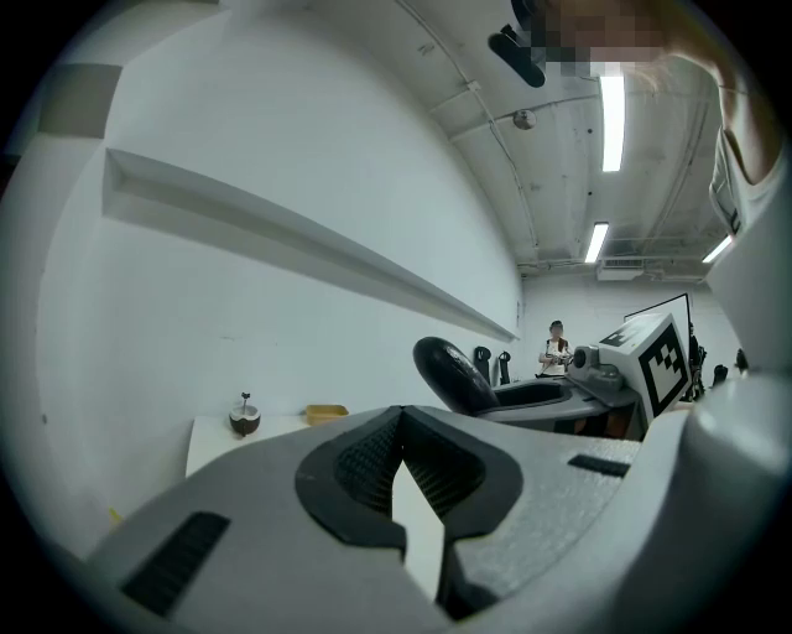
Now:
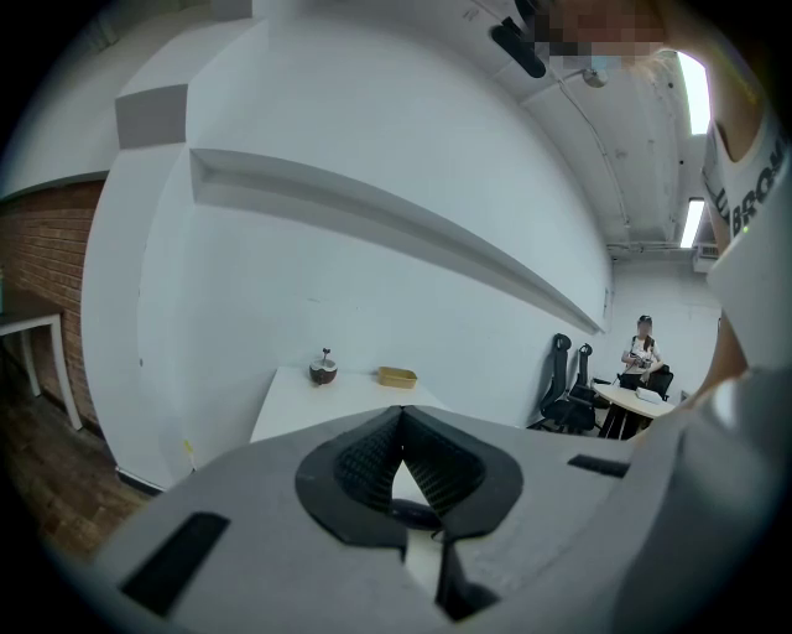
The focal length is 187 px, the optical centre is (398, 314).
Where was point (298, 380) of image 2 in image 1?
[219, 432]
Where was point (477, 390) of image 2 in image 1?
hidden
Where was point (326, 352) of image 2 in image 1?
[245, 397]
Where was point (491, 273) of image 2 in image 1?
[412, 298]
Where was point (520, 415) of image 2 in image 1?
hidden
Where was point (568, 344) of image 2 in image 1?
[488, 354]
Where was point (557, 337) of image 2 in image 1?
[477, 350]
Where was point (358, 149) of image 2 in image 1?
[283, 170]
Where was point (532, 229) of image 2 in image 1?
[449, 256]
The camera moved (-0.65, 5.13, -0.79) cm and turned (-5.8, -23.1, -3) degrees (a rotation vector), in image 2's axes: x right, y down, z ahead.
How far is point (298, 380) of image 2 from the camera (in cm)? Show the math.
Same point in image 1: (219, 432)
Lens distortion: too large to triangulate
Estimated depth: about 61.5 cm
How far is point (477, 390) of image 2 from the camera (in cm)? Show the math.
Same point in image 1: hidden, so can't triangulate
Estimated depth: about 118.8 cm
